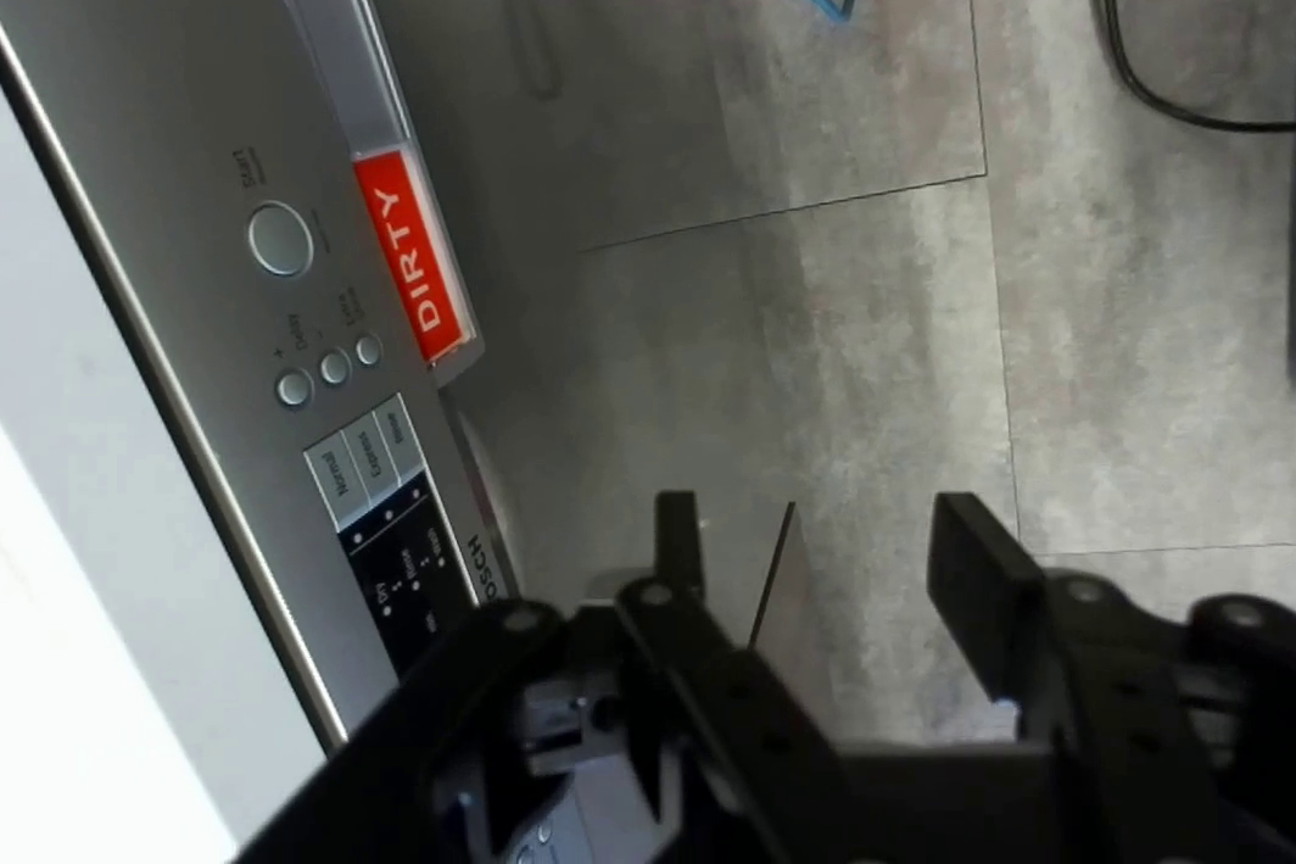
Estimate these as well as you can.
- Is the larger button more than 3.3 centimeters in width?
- Nope.
